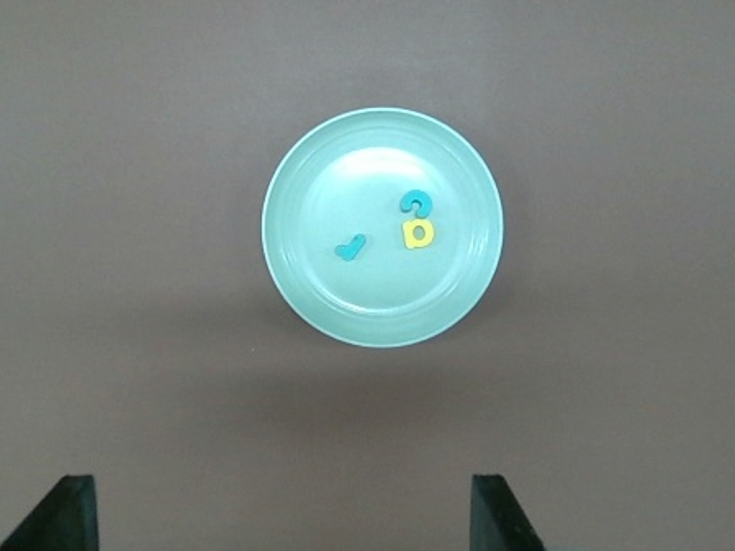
Operator: Quick one: depth of the point at x=423, y=250? Give it in centimetres.
Robot: 54.1 centimetres.
Operator: Depth reading at the point at x=375, y=26? Give it in centimetres.
Robot: Approximately 51.9 centimetres.
Operator: Tell me how far into the scene the point at x=33, y=391 sits, measured from the camera. Give it in centimetres.
Robot: Approximately 56.1 centimetres.
Operator: What's the camera depth reading for the point at x=295, y=161? Give it in centimetres.
Robot: Its depth is about 51.5 centimetres.
Operator: What's the z-distance of the point at x=452, y=352 from the camera? Give it in centimetres.
Robot: Close to 56.3 centimetres.
Operator: Roughly how far is the point at x=33, y=391 from the point at x=423, y=250 in the actual scene? Give it in centimetres.
Robot: Just about 37.3 centimetres.
Operator: Length of the straight line joining the point at x=724, y=268 and the point at x=640, y=365? Give it in centimetres.
Robot: About 10.7 centimetres, straight-line.
